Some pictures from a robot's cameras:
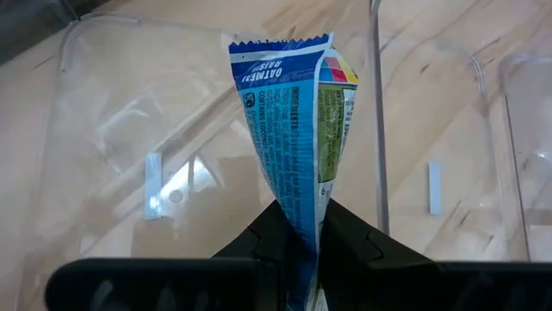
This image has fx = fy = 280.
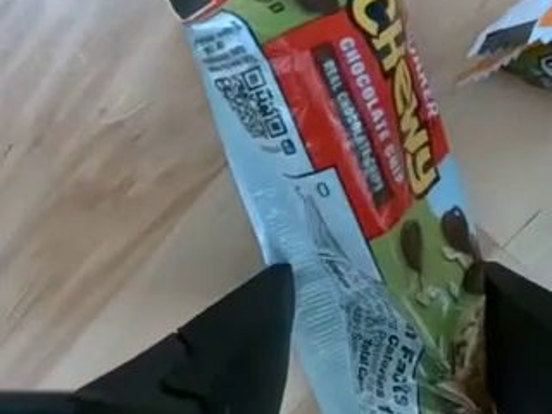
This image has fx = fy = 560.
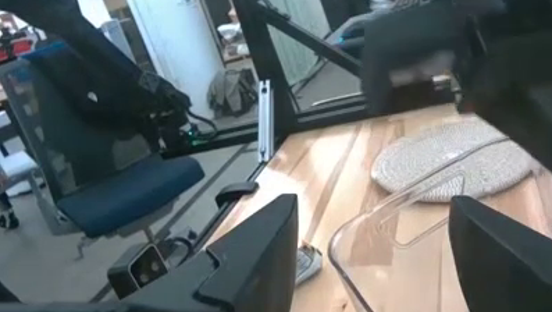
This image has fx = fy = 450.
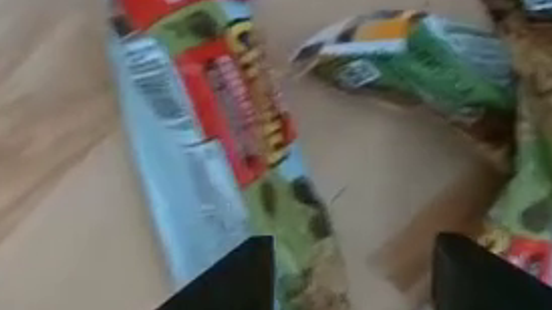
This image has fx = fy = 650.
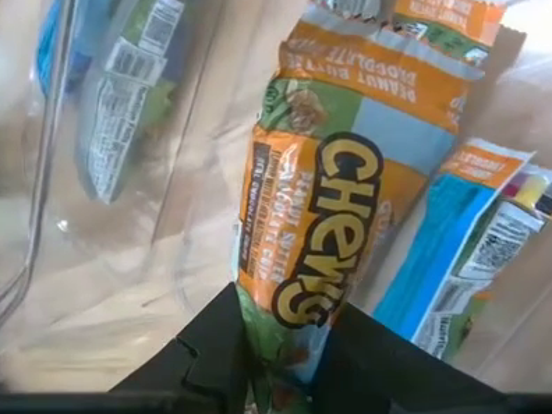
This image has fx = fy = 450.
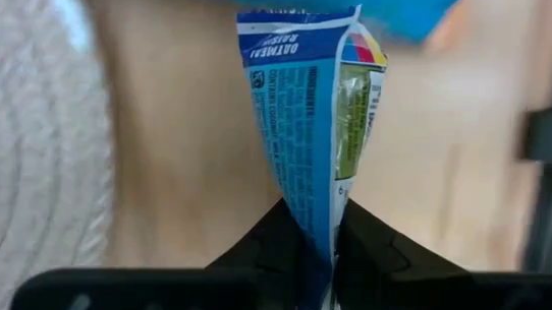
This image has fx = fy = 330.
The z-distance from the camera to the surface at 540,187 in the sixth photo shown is 16.4 cm.
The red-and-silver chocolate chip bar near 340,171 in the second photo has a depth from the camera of 8.3 cm.
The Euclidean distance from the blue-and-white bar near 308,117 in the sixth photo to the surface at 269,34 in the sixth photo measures 2.2 cm.
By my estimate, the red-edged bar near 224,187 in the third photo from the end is 14.3 cm from the camera.
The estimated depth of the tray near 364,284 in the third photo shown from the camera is 38.5 cm.
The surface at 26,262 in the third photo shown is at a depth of 293.7 cm.
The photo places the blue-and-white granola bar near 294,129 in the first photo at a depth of 7.2 cm.
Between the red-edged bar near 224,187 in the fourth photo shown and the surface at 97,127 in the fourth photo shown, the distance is 3.4 cm.
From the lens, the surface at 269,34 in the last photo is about 7.5 cm away.
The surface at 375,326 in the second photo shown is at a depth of 9.0 cm.
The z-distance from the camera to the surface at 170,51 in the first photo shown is 18.3 cm.
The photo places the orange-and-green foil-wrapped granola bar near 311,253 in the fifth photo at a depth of 7.6 cm.
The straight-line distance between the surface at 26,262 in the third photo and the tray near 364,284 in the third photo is 303.8 cm.
